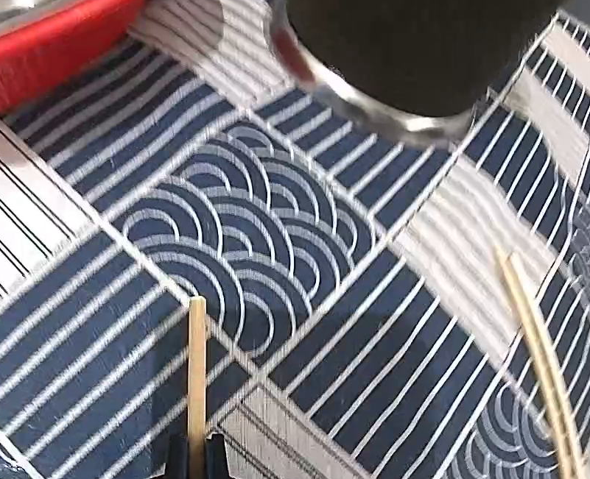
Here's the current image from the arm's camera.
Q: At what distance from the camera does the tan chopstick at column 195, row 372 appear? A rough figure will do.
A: Approx. 13 centimetres.
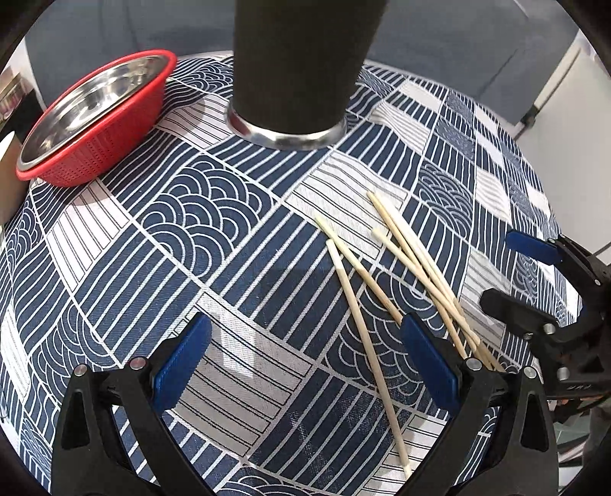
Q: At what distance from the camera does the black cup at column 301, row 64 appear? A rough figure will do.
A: Approx. 12 centimetres.
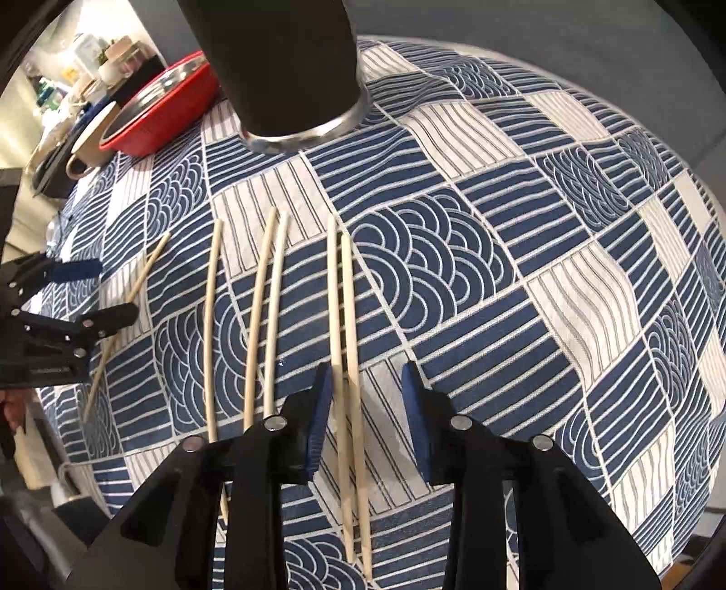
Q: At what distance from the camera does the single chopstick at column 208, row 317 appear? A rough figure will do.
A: Approx. 15 centimetres.
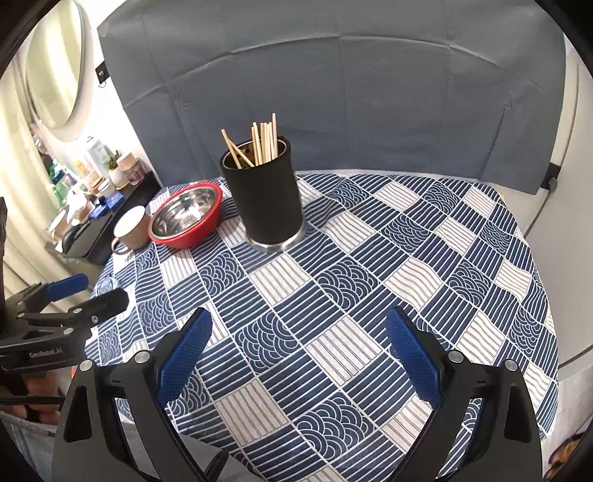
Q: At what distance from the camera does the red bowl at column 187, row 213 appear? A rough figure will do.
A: Approx. 48 centimetres.
